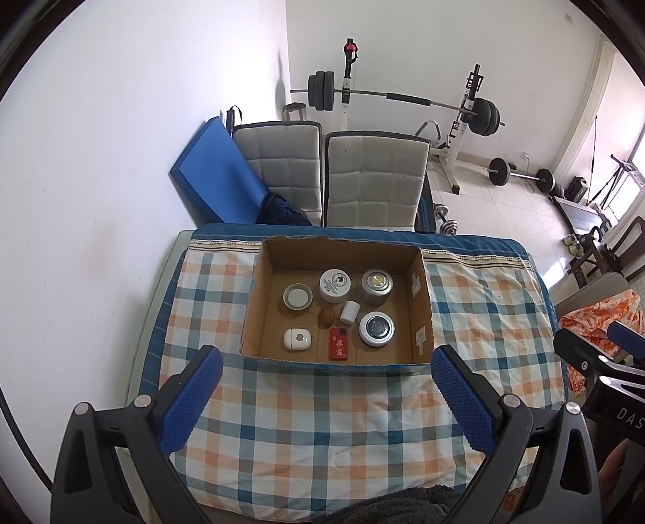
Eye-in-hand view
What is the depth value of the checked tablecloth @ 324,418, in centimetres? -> Somewhere near 42.4 centimetres.
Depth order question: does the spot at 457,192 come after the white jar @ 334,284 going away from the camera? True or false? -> True.
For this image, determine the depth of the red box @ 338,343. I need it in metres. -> The camera is 0.505 metres from the red box @ 338,343.
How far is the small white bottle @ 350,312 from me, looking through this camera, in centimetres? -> Maybe 53.0 centimetres.
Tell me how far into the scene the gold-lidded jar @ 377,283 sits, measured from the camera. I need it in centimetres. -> Approximately 52.8 centimetres.
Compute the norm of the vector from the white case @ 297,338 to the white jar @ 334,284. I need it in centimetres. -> ~14.1 centimetres
